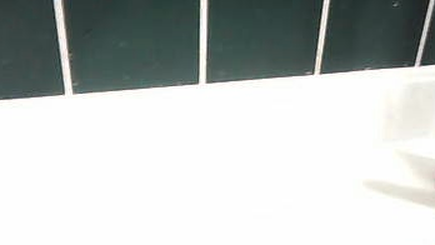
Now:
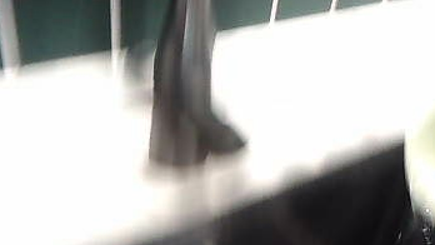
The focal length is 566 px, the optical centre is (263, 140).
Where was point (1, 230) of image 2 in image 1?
[297, 239]
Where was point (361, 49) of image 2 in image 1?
out of view
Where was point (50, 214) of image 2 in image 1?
[347, 229]
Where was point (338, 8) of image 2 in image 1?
out of view
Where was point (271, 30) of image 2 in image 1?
out of view
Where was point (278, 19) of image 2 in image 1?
out of view
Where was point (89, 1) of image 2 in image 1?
out of view
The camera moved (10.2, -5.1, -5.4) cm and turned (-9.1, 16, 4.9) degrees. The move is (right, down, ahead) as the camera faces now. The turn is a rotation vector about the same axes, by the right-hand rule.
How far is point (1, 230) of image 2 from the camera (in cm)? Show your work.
In image 1: (297, 239)
Lens distortion: small
Corrected for the turn = (297, 239) rotated by (9.1, -16, -4.9) degrees = (142, 152)
Shift in x = 142 - 1 = 141 px
Pixels from centre = 142 - 263 = -121 px
Depth = (focal length × move right - pixels from centre × move ahead) / shift = (566 × 10.2 - (-121) × (-5.4)) / 141 = (5773.2 - 653.4) / 141 = 5119.8 / 141 = 36.3 cm
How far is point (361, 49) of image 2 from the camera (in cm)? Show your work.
In image 1: out of view, so can't triangulate
Depth by eye ≈ 61.6 cm
